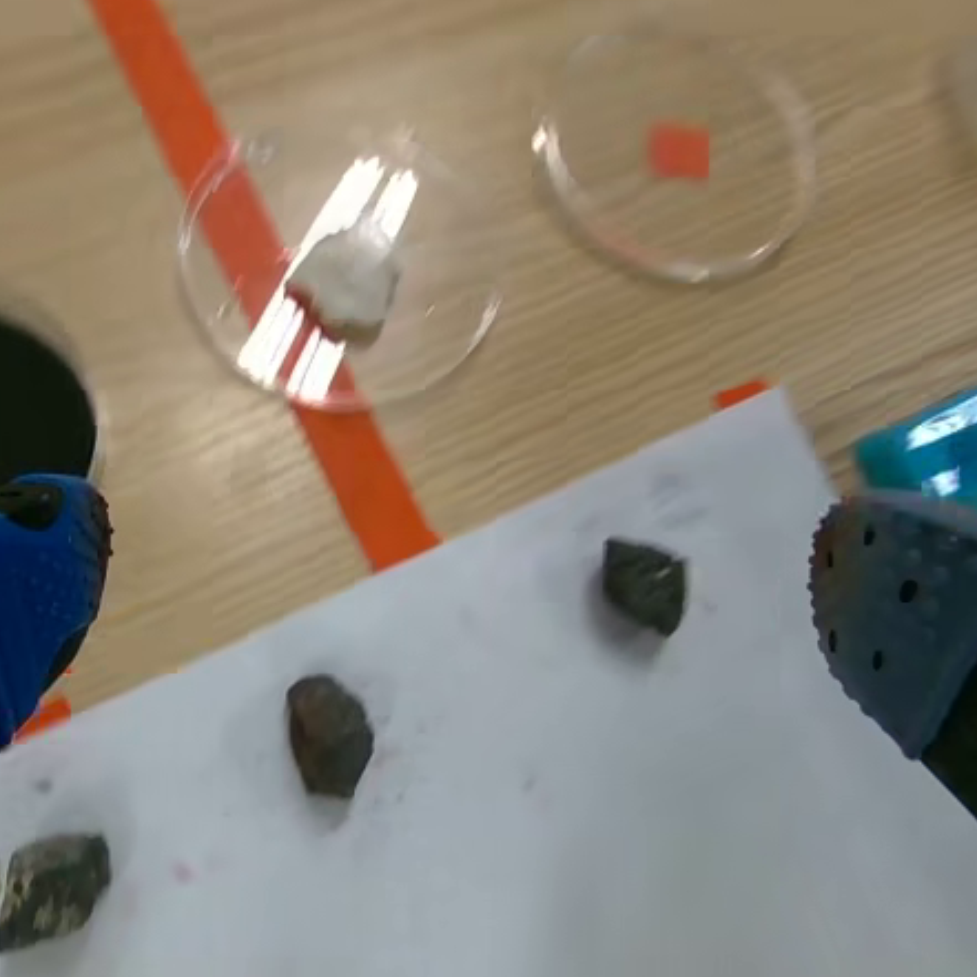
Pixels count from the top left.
the dark stones @ 328,732, width
Answer:
1.9cm
What's the physical length of the dark stones @ 328,732?
Answer:
2.9cm
The white paper @ 532,854 is how far from the camera?
Answer:
21.5cm
Tell me the distance between the camera and the dark stones @ 328,732.
Answer:
19.7cm
